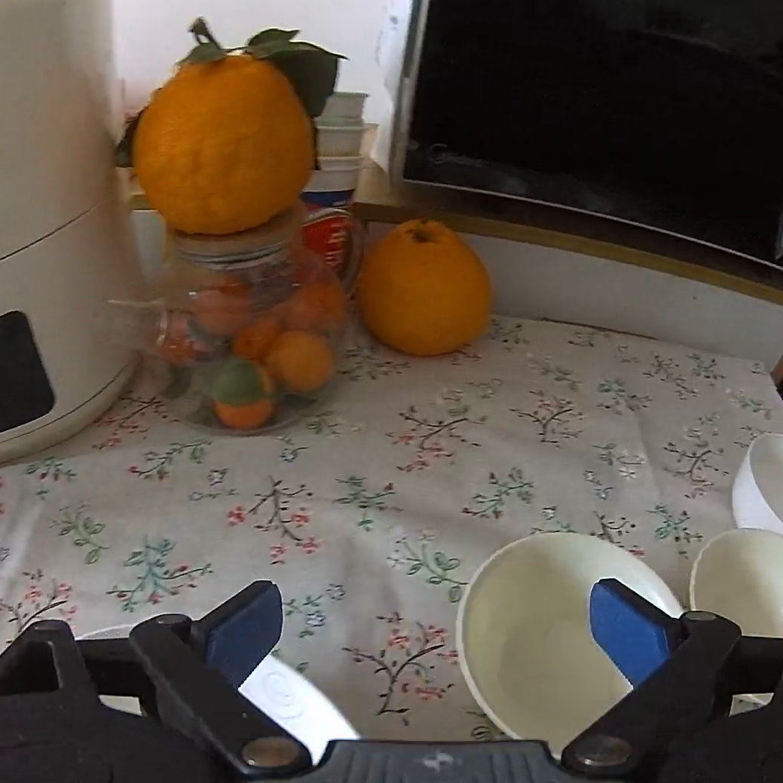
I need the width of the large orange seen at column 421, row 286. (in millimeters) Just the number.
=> 94
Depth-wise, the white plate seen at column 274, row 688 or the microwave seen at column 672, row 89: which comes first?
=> white plate
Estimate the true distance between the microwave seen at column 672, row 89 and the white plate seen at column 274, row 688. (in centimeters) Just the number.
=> 44.2
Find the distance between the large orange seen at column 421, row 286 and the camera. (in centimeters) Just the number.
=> 37.3
